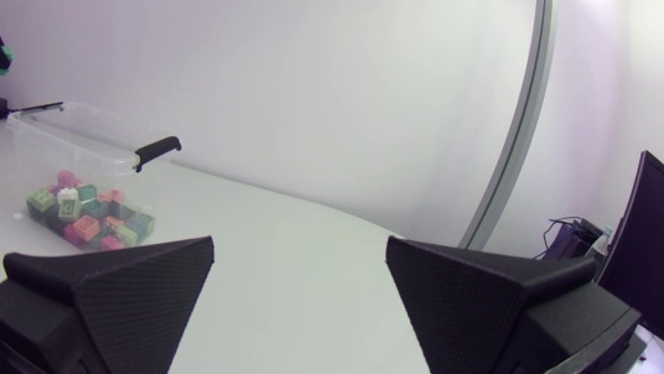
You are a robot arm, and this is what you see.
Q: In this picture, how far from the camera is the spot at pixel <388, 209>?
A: Around 87.6 cm.
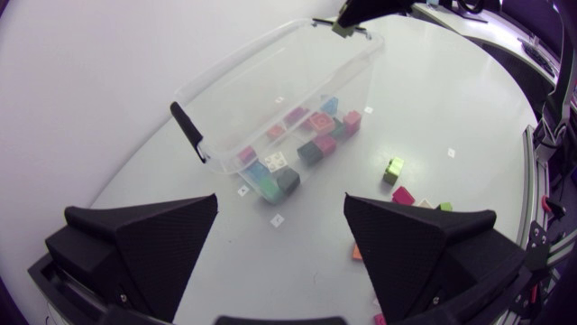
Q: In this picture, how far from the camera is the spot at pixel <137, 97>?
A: Around 46.0 cm.
